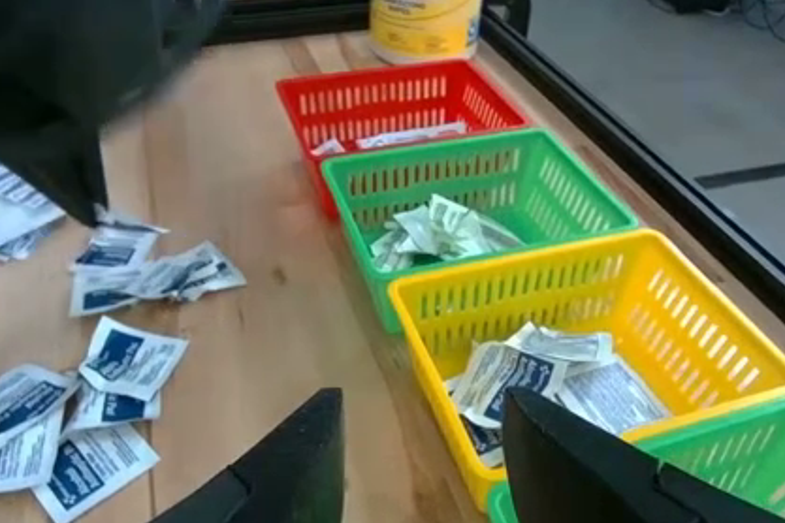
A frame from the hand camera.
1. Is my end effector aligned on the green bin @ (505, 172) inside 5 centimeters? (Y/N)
N
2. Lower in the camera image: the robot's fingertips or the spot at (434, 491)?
the spot at (434, 491)
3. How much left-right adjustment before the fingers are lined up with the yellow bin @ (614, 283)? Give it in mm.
right 119
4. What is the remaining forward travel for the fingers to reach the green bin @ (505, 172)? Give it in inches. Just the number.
13
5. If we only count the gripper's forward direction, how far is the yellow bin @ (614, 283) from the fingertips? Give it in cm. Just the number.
23
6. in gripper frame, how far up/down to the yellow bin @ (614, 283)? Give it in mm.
down 45
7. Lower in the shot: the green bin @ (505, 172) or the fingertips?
the fingertips
